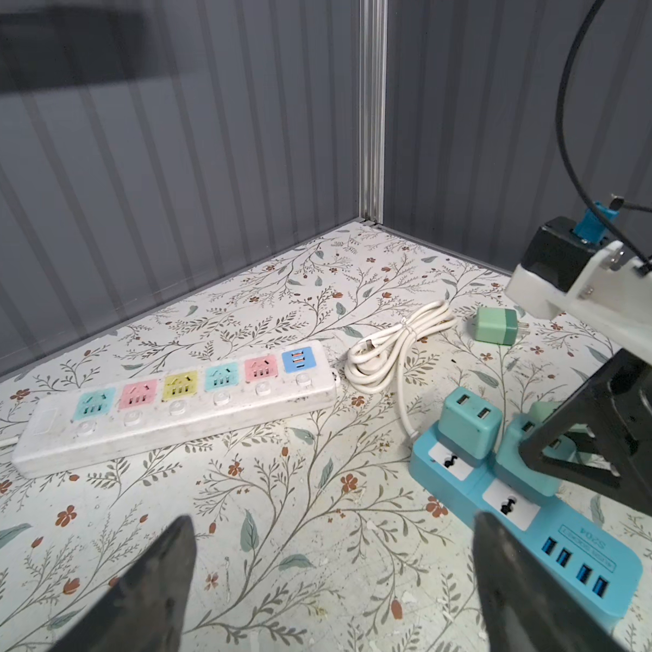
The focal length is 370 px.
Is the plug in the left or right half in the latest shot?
Right

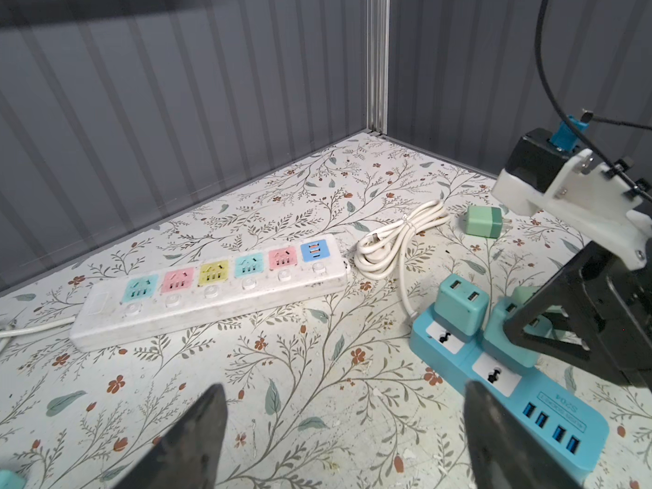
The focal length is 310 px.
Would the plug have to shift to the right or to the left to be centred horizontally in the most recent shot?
Left

